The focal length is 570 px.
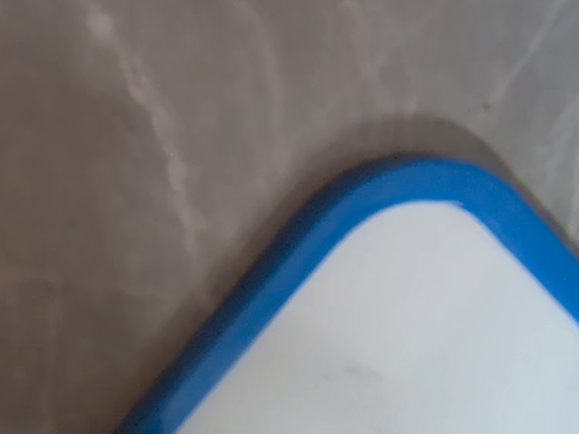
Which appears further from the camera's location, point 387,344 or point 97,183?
point 387,344

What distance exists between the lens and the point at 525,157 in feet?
0.334

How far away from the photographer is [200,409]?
8.9 cm

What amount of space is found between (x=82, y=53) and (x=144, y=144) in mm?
14

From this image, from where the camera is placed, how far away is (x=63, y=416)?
0.080 metres

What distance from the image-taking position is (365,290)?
0.096 metres

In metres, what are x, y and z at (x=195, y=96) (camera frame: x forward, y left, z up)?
(0.078, 0.012, 0.015)

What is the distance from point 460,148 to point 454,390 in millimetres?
38

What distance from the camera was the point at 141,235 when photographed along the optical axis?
3.10 inches

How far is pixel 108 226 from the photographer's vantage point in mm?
76

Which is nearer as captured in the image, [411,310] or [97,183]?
[97,183]

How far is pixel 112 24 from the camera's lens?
0.231 ft

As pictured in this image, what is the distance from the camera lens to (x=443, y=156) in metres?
0.096

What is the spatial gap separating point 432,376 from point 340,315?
0.068 ft

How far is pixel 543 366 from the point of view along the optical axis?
115 mm

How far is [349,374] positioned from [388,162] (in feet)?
0.104

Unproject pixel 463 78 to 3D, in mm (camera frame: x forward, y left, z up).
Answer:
(94, -21, 17)

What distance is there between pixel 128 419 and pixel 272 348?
0.081ft

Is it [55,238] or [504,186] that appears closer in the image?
[55,238]

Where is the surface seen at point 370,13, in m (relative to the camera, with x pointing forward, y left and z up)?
(0.086, -0.009, 0.025)

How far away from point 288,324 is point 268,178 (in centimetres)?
2.2
